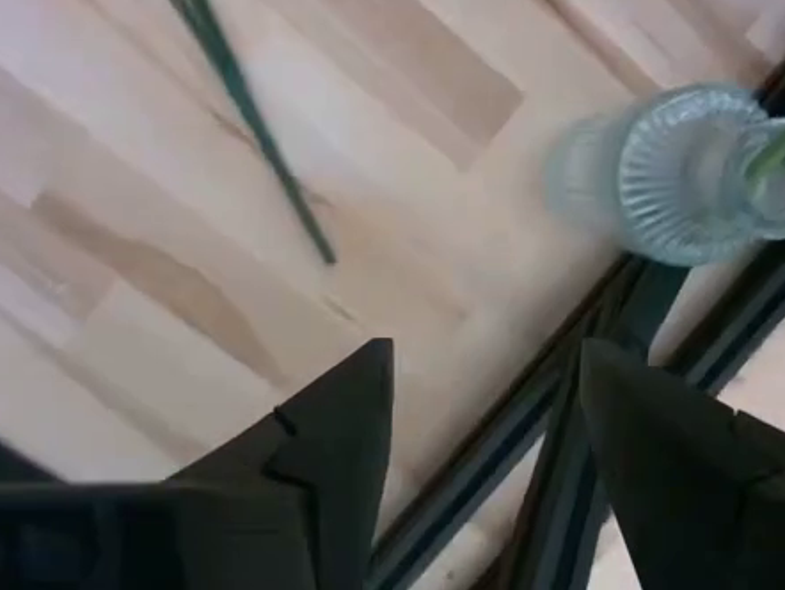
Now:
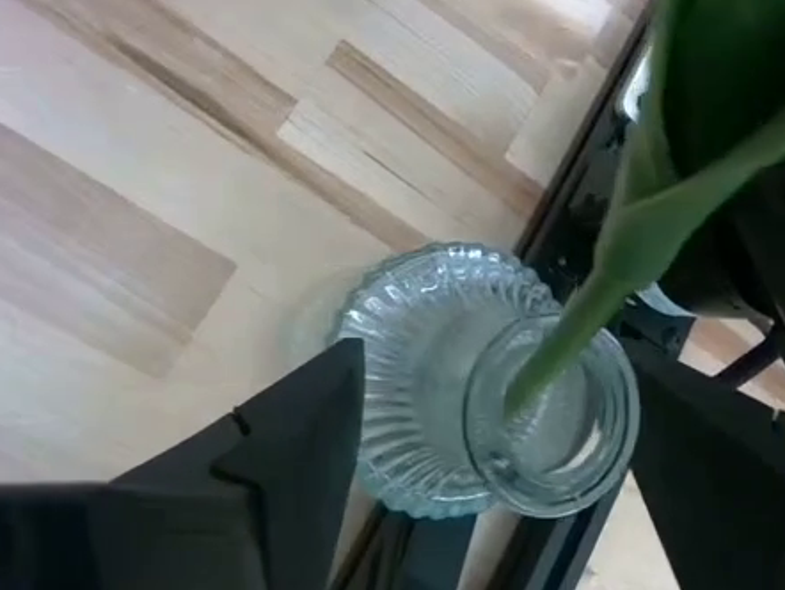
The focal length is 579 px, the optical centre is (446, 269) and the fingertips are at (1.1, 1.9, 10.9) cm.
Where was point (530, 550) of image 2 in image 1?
[728, 314]
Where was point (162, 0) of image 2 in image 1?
out of view
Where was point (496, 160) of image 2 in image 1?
[737, 36]
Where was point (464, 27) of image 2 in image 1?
out of view
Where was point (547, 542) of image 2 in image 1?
[743, 311]
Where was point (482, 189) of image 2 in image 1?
[720, 60]
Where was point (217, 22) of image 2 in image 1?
out of view
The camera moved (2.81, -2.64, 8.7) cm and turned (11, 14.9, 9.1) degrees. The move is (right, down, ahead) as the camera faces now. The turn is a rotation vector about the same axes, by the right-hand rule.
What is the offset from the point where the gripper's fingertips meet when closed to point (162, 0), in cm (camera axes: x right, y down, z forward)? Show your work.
Same point in image 1: out of view, so can't triangulate
Depth ≈ 19.8 cm
Right of the camera = (x − centre x) × depth / focal length = (162 − 446) × 19.8 / 579 = -9.7 cm
Down from the camera = (y − centre y) × depth / focal length = (0 − 269) × 19.8 / 579 = -9.2 cm
Offset = (right, down, depth) − fingertips = (-9.7, -9.2, 19.8) − (1.1, 1.9, 10.9) = (-10.8, -11.1, 8.9) cm
Would the fingertips close on that exact spot? no
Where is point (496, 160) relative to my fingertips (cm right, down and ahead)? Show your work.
Same point in image 1: (737, 36)
Lens distortion: small, but the parallax is too slight for a reliable depth
Depth ≈ 23.1 cm
Right of the camera = (x − centre x) × depth / focal length = (496 − 446) × 23.1 / 579 = 2.0 cm
Down from the camera = (y − centre y) × depth / focal length = (160 − 269) × 23.1 / 579 = -4.3 cm
Offset = (right, down, depth) − fingertips = (2.0, -4.3, 23.1) − (1.1, 1.9, 10.9) = (0.9, -6.2, 12.2) cm
Would the fingertips close on that exact spot? no
